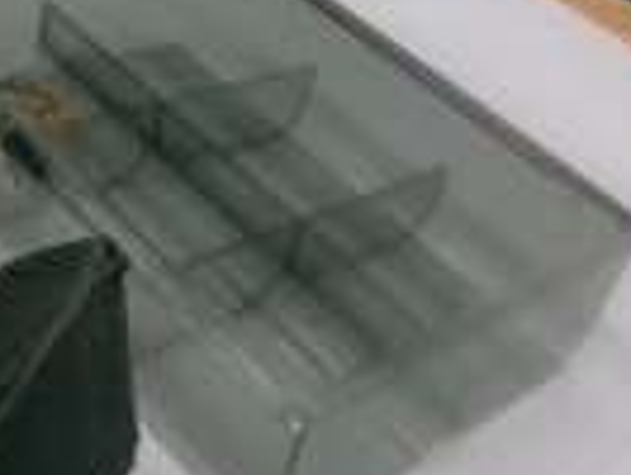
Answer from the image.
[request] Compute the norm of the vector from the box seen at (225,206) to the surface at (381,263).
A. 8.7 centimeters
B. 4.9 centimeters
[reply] B. 4.9 centimeters
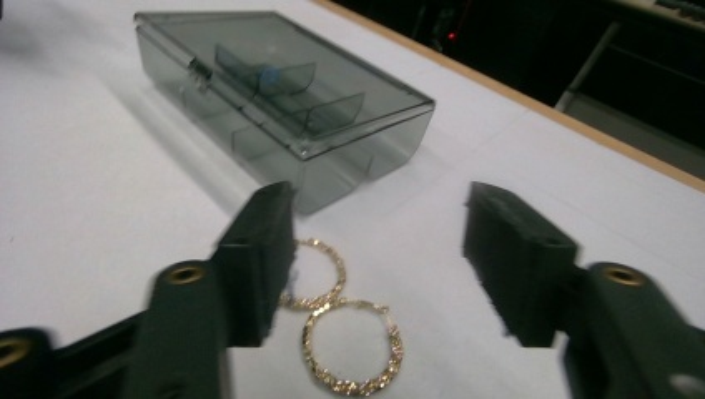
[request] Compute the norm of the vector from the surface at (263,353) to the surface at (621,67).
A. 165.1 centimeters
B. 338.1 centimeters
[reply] A. 165.1 centimeters
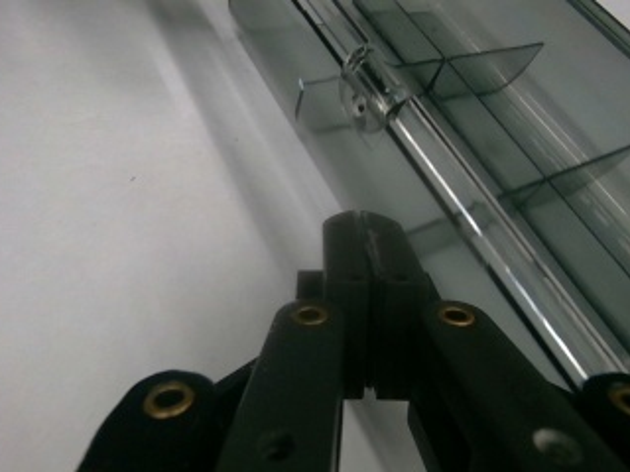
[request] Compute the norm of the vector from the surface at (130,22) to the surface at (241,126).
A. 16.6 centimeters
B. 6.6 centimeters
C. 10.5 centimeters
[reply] B. 6.6 centimeters
